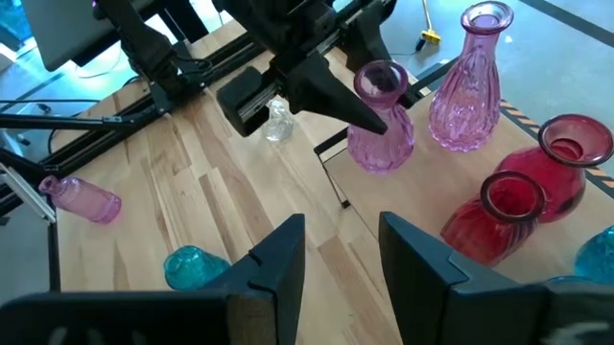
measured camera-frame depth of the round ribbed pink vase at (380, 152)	26 cm
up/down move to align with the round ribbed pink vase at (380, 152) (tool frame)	down: 2 cm
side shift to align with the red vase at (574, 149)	right: 17 cm
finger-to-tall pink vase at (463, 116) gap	25 cm
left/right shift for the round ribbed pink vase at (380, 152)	right: 5 cm
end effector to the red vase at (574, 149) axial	11 cm
